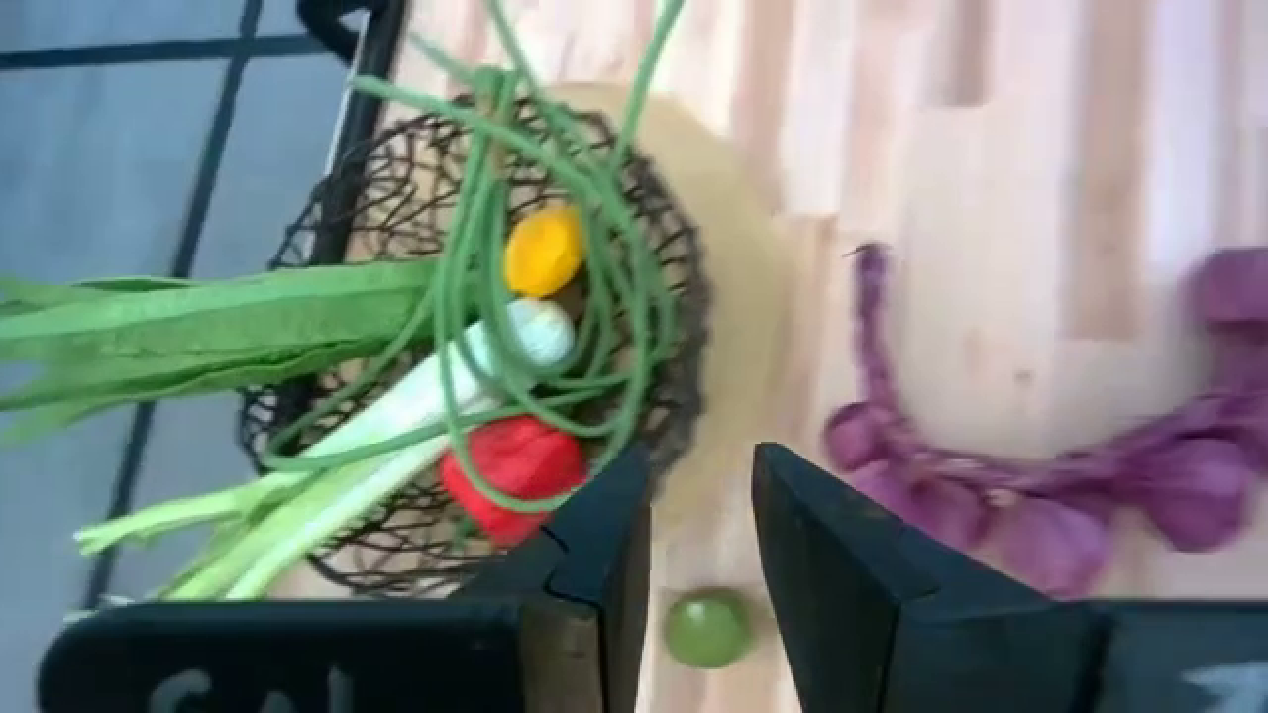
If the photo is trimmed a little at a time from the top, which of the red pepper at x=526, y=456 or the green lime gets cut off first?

the red pepper

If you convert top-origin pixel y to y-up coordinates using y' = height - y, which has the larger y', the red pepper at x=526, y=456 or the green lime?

the red pepper

